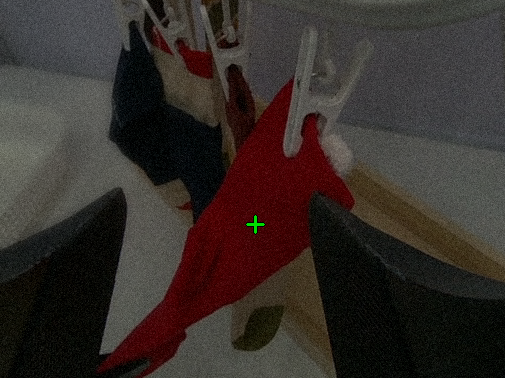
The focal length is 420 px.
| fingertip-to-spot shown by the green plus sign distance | 2 inches. |
